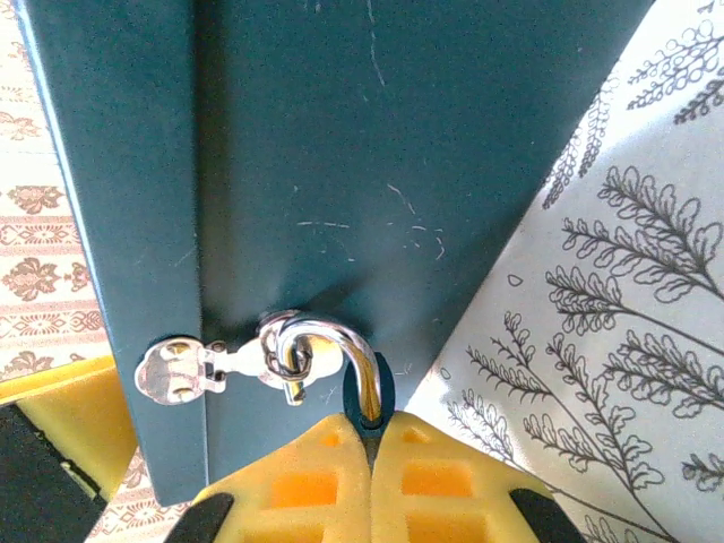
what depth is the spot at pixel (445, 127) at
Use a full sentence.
From the lens, the spot at pixel (445, 127) is about 0.066 m away.
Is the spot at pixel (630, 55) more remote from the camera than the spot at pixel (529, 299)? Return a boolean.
False
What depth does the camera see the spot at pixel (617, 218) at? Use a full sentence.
The distance from the camera to the spot at pixel (617, 218) is 0.067 m.
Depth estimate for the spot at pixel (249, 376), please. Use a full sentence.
From the look of it, the spot at pixel (249, 376) is 0.096 m from the camera.
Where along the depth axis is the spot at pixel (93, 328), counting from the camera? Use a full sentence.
Measured from the camera, the spot at pixel (93, 328) is 0.667 m away.
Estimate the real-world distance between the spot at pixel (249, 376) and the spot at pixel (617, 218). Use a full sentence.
The spot at pixel (249, 376) and the spot at pixel (617, 218) are 0.076 m apart.
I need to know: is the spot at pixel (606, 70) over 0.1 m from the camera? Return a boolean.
False
